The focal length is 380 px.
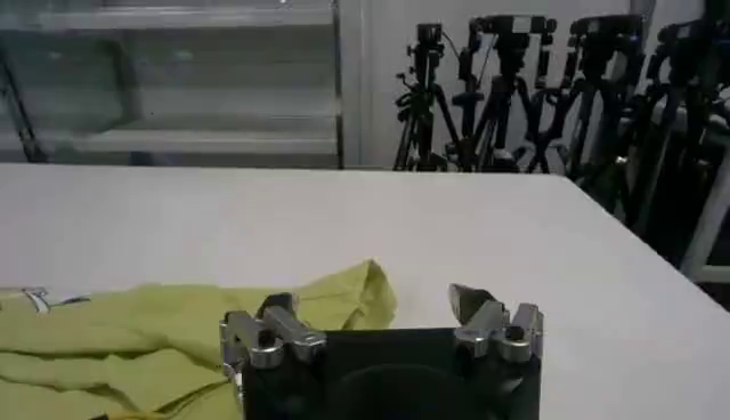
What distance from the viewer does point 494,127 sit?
123.8cm

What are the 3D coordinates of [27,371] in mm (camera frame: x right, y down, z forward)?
(-253, 114, 278)

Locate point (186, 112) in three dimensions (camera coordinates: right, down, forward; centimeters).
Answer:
(-75.0, -42.8, 153.8)

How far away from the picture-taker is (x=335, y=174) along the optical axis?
0.693 meters

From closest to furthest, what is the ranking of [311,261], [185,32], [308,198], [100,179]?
[311,261], [308,198], [100,179], [185,32]

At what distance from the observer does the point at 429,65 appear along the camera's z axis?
1058mm

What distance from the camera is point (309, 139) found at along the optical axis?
1.165 metres

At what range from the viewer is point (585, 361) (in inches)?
11.44

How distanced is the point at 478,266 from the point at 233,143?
3.185 feet

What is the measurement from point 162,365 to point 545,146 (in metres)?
1.338

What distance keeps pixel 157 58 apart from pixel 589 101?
5.147ft

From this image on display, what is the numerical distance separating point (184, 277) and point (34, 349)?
0.130m

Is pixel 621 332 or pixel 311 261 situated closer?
pixel 621 332

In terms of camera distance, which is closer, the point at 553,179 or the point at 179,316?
the point at 179,316

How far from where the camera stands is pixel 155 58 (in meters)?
1.464

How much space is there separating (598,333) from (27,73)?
1546mm

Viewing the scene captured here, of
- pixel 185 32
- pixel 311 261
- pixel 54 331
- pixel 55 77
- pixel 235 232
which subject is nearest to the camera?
pixel 54 331

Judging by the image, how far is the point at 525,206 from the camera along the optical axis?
1.839 ft

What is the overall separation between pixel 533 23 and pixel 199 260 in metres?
1.188

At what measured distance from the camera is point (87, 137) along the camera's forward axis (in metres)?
1.277

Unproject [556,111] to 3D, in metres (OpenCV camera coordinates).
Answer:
(0.669, -0.380, 1.349)

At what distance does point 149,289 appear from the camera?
14.21 inches

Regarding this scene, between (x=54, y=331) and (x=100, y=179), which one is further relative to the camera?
(x=100, y=179)
